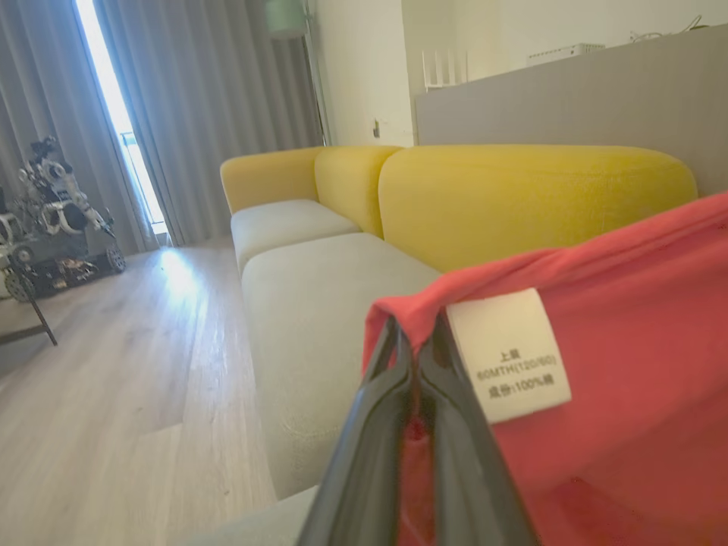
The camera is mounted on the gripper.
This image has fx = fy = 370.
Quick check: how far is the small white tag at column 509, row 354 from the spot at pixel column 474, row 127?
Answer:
roughly 148 cm
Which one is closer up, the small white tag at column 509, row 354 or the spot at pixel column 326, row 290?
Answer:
The small white tag at column 509, row 354 is closer.
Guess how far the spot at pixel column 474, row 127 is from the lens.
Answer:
Around 140 cm.
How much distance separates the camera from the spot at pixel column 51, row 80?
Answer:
Depth: 292 cm.
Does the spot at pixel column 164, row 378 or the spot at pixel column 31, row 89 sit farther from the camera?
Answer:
The farther one is the spot at pixel column 31, row 89.
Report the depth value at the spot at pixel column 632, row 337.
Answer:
It's 10 cm away.
